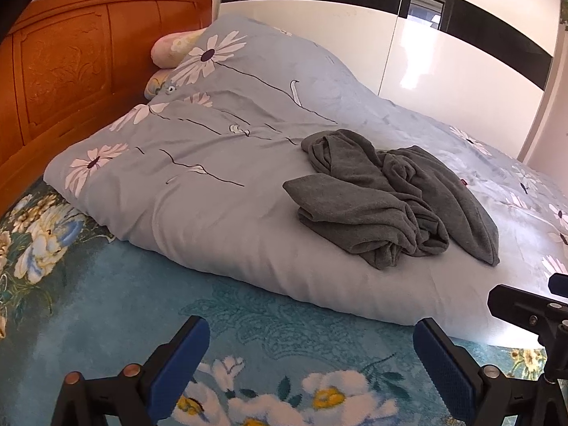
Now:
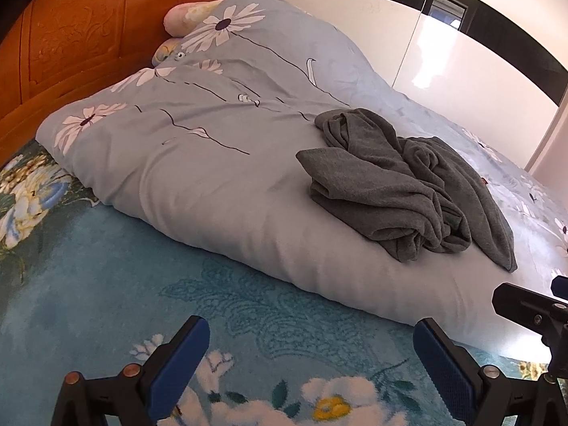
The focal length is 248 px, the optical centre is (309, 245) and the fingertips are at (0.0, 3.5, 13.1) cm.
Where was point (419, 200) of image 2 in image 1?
[390, 214]
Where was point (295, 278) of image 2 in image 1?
[289, 291]
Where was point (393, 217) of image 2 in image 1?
[367, 232]
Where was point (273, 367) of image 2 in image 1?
[277, 366]
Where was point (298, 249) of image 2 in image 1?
[289, 266]
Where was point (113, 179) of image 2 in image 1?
[127, 218]
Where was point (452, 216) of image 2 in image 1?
[429, 222]
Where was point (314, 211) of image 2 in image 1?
[301, 233]
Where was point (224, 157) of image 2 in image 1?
[221, 191]
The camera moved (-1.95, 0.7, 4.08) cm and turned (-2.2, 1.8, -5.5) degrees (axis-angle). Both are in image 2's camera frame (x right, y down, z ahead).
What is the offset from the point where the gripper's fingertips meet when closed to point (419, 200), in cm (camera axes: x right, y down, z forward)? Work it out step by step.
Same point in image 1: (390, 214)
Lens distortion: too large to triangulate
Depth ≈ 20.2 cm
Right of the camera ≈ 9.8 cm
Down from the camera ≈ -4.0 cm
Offset = (right, down, depth) - fingertips = (9.8, -4.0, 20.2) - (0.0, 3.5, 13.1) = (9.8, -7.5, 7.1) cm
Between the fingers? no
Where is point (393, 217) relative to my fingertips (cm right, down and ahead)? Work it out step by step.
Same point in image 1: (367, 232)
Lens distortion: small
With the camera's turn undone = (367, 232) rotated by (2.2, -1.8, 5.5) degrees = (360, 228)
Shift in x = 360 - 393 = -33 px
Pixels from centre = 360 - 309 = 51 px
Depth = (focal length × move right - pixels from centre × move ahead) / shift = (248 × (-1.95) - 51 × 4.08) / (-33) = (-483.6 - 208.08) / (-33) = -691.68 / (-33) = 21.0 cm
Right of the camera ≈ 7.4 cm
Down from the camera ≈ -2.5 cm
Offset = (right, down, depth) - fingertips = (7.4, -2.5, 21.0) - (0.0, 3.5, 13.1) = (7.4, -6.0, 7.9) cm
Between the fingers? no
